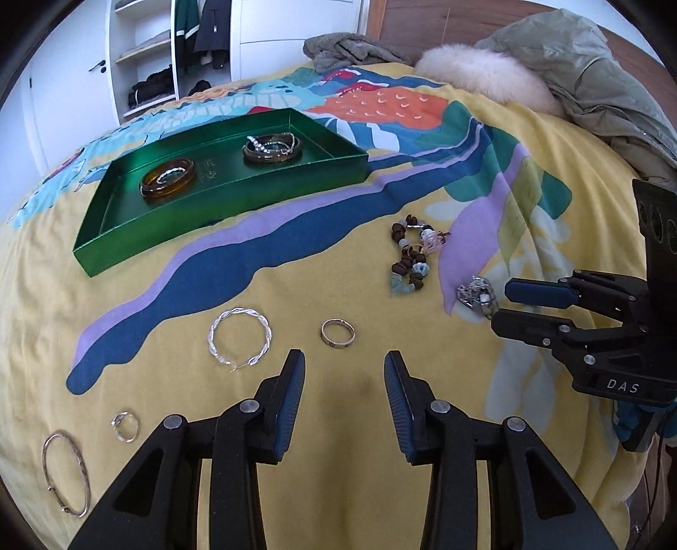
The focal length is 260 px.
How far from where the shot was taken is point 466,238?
0.208 meters

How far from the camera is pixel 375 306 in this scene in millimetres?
167

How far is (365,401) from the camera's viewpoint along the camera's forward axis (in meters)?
0.129

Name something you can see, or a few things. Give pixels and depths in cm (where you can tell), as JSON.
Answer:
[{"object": "bead bracelet", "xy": [413, 256]}, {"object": "gold ring", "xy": [337, 333]}, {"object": "grey sweater", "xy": [351, 51]}, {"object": "metal watch", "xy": [477, 295], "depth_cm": 17.3}, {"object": "small ring", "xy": [126, 426]}, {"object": "fur collar", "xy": [478, 76]}]

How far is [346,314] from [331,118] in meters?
0.306

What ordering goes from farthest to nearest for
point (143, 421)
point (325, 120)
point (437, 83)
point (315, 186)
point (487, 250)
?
1. point (437, 83)
2. point (325, 120)
3. point (315, 186)
4. point (487, 250)
5. point (143, 421)

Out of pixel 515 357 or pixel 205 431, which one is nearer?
pixel 205 431

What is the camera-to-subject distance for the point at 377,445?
0.115 meters

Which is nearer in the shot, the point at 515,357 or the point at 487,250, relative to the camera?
the point at 515,357

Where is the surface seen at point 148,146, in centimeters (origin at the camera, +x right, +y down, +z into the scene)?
(-28.4, -20.5, 25.4)

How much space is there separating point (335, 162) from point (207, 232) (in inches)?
5.13

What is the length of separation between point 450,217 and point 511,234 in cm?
6.7

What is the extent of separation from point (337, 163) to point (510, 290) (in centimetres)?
18.6

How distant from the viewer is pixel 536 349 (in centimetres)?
14.7

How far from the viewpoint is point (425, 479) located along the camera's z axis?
104mm

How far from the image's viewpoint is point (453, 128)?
0.313 m

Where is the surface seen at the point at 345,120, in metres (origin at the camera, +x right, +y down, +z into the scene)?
(0.002, -0.265, 0.350)

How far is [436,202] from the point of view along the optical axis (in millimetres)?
234
